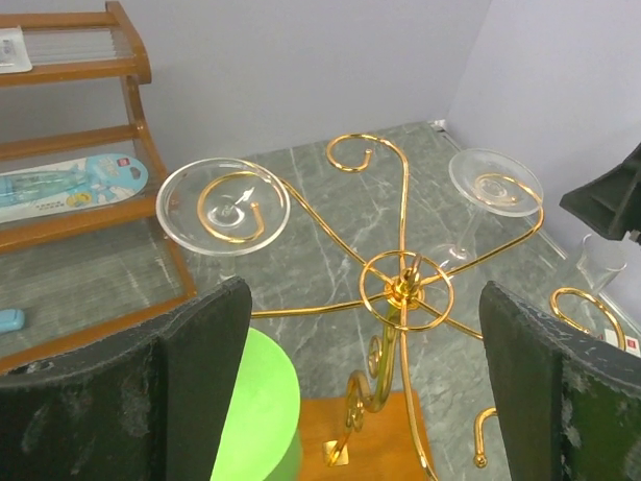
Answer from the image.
Am I, at my fingertips, closer than 100 centimeters to the rack near (83,45)?
Answer: Yes
